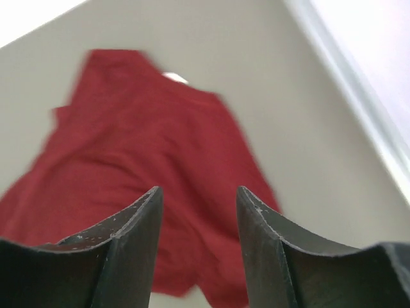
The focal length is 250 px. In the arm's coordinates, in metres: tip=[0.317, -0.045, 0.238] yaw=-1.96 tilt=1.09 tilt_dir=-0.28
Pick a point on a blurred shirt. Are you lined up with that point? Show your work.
Blurred shirt: pixel (141, 160)
Spot straight below the gripper: (231, 201)
Gap right in the picture: about -0.133 m
Gap up in the picture: about 0.061 m
Picture right, in the arm's axes = (cos(yaw), sin(yaw)) = (cos(-1.96), sin(-1.96)) = (-0.379, -0.925)
Picture up, in the arm's axes = (-sin(yaw), cos(yaw)) = (0.925, -0.379)
Move = gap right * picture right + gap up * picture up = -0.133 * (-0.379, -0.925) + 0.061 * (0.925, -0.379) = (0.107, 0.100) m
New position = tip + move = (0.317, -0.045) + (0.107, 0.100) = (0.424, 0.055) m
Distance to move = sqrt(0.107^2 + 0.100^2) = 0.146 m
Lined up (within 0.02 m)? 0.146 >= 0.02, so no
